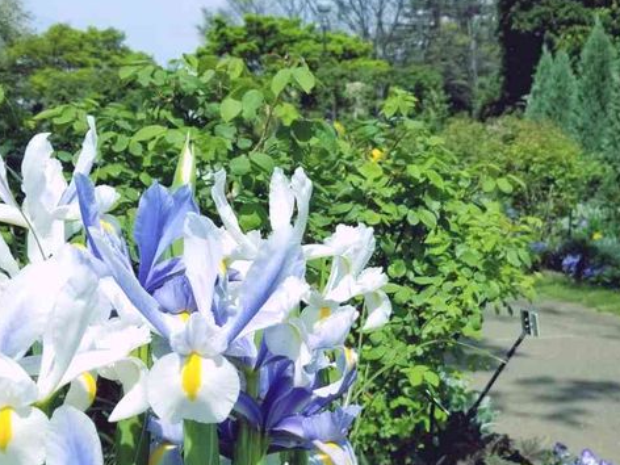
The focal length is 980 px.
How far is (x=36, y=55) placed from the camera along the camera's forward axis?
105ft

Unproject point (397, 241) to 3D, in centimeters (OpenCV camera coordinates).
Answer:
(31, 3, 349)

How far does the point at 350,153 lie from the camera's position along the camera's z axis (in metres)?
3.42

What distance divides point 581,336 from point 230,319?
8.50 meters

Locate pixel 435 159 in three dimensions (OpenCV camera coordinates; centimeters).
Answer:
(44, -26, 345)

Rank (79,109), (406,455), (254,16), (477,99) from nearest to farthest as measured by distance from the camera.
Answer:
(79,109), (406,455), (254,16), (477,99)

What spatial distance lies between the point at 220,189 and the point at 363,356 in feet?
5.80

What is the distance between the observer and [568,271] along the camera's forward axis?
12350 millimetres

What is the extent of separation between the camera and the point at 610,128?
18332 millimetres

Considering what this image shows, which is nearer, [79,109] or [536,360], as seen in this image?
[79,109]

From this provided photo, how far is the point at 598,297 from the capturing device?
1104cm

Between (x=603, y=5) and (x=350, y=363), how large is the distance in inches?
1332

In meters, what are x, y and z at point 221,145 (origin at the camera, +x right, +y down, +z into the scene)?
(-0.25, -0.25, 2.84)

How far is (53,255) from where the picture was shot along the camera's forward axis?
111 cm

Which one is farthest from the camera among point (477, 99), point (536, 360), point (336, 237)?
point (477, 99)

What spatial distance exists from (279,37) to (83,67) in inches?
284

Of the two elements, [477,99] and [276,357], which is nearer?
[276,357]

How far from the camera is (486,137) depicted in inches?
682

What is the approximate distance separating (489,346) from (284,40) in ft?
70.4

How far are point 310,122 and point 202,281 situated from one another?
207 centimetres

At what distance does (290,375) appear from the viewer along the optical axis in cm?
100

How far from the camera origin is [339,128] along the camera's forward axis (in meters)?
3.77
